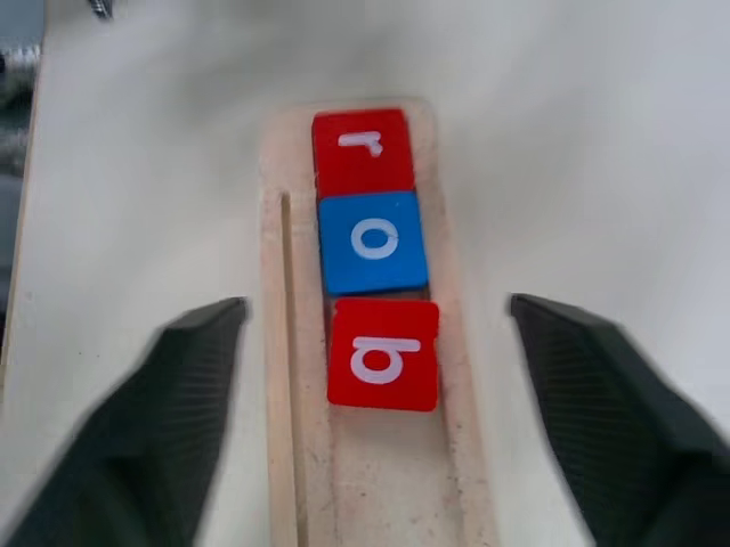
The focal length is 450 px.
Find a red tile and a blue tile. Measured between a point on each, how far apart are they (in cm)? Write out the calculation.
Red tile: pixel (383, 367), depth ≈ 12.3 cm
Blue tile: pixel (371, 239), depth ≈ 13.8 cm
Difference across the image ≈ 3.6 cm
Depth difference = 13.8 - 12.3 = 1.5 cm
Total distance = √(difference across the image² + depth difference²) = √(3.6² + 1.5²) = 3.9 cm
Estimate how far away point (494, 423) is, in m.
0.128
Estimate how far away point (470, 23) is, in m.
0.167
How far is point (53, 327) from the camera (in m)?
0.143
